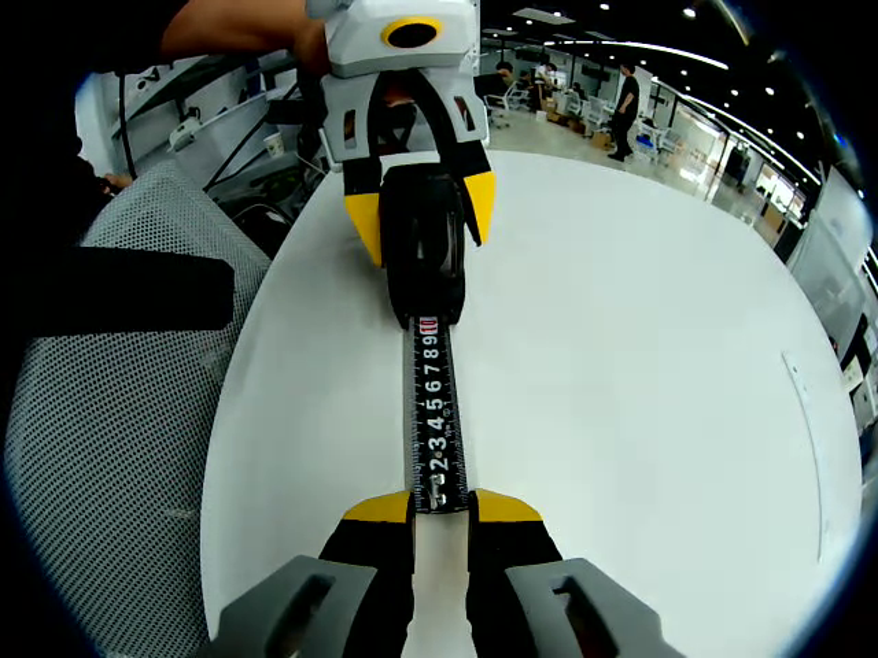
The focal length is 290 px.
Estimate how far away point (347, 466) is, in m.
0.130
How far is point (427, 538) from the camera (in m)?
0.112
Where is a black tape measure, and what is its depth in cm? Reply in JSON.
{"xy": [441, 490], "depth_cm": 11.4}
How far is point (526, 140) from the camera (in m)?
2.682
